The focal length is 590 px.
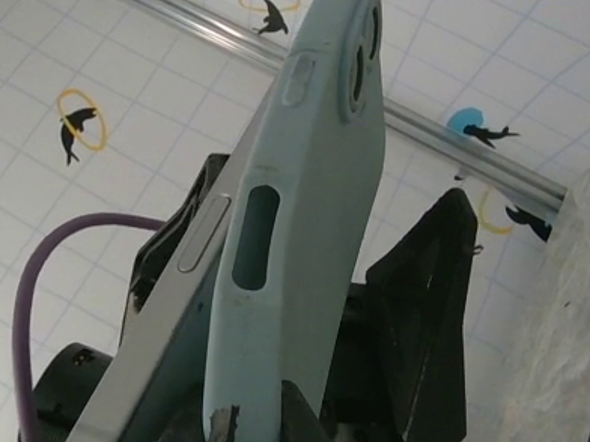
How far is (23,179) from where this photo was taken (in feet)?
2.661

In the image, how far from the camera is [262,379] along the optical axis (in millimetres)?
84

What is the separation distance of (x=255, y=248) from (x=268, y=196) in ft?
0.035

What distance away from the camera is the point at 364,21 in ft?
0.458

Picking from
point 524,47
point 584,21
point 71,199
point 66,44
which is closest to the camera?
point 584,21

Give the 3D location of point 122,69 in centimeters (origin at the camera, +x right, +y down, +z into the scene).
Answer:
(-26.6, -23.3, 87.9)

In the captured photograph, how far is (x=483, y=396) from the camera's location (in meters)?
0.757

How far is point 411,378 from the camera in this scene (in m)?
0.187

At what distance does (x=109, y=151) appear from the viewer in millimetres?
841

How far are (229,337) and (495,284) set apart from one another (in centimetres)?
82.9

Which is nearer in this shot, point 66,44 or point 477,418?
point 477,418

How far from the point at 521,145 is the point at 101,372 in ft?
2.383

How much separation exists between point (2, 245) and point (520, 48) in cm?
70.9

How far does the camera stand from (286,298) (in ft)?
0.316

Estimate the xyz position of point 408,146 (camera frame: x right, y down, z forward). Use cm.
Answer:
(16.9, -11.3, 90.8)

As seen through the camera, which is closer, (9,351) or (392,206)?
(9,351)

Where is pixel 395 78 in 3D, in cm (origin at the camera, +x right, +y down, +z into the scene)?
(14.0, -20.2, 84.8)

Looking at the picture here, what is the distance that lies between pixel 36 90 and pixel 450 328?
2.739 feet

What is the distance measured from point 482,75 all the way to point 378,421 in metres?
0.645

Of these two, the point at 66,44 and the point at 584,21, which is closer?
the point at 584,21

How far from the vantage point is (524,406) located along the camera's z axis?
643 millimetres

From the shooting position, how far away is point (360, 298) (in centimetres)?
23.0

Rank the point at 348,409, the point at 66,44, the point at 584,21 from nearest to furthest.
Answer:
1. the point at 348,409
2. the point at 584,21
3. the point at 66,44
